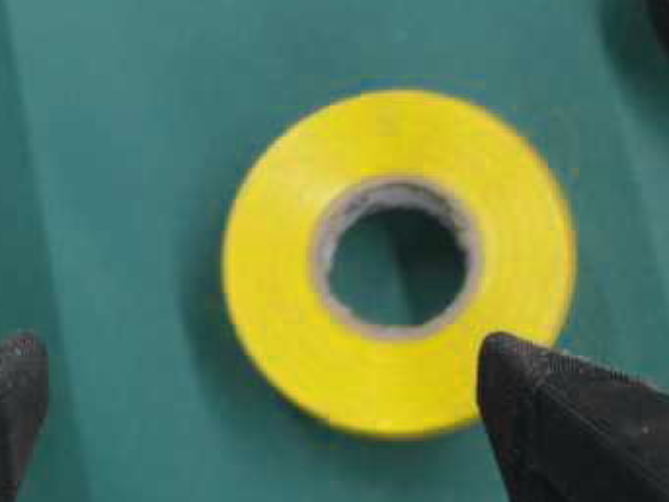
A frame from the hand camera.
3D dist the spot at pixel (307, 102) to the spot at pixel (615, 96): 3 in.
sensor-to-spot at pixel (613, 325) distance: 11 in.
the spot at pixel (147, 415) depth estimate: 11 in.
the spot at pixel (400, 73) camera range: 12 in.
